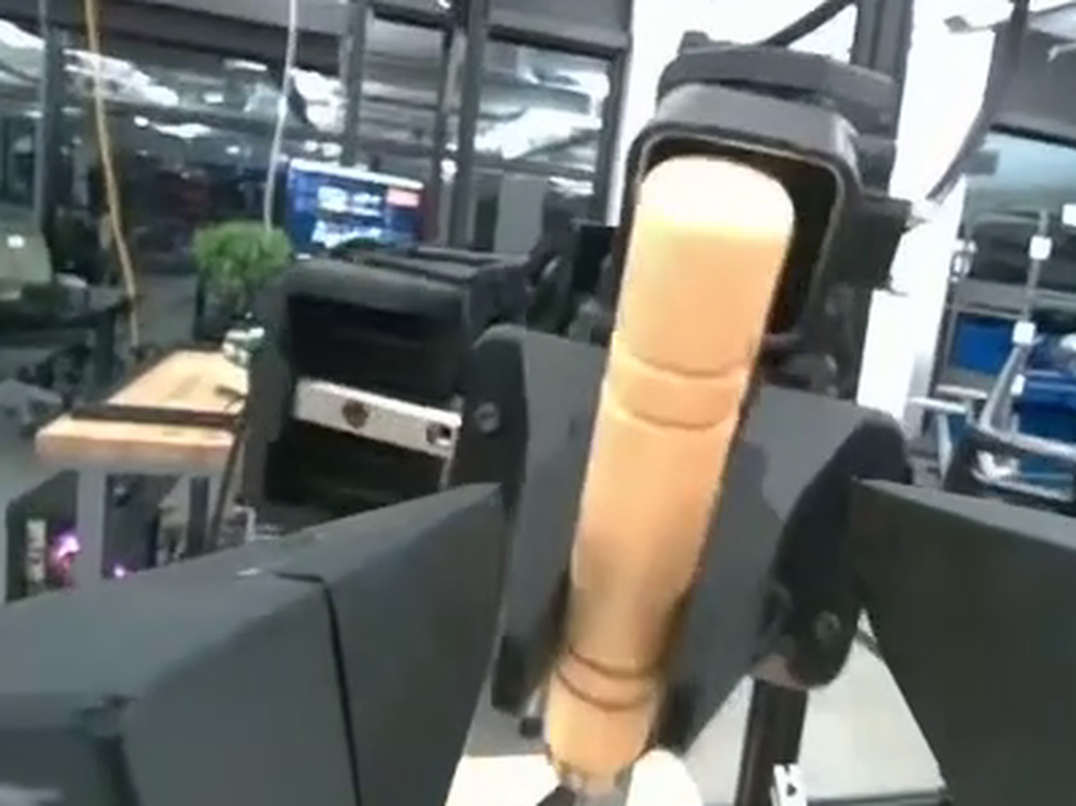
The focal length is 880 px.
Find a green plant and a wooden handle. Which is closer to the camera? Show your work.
Green plant: pixel (241, 249), depth ≈ 208.9 cm
Wooden handle: pixel (715, 217), depth ≈ 9.2 cm
Compare the depths: 9.2 < 208.9
Closer to the camera: wooden handle
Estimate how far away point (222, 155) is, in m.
4.281
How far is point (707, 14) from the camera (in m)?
4.555
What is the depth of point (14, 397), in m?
4.079
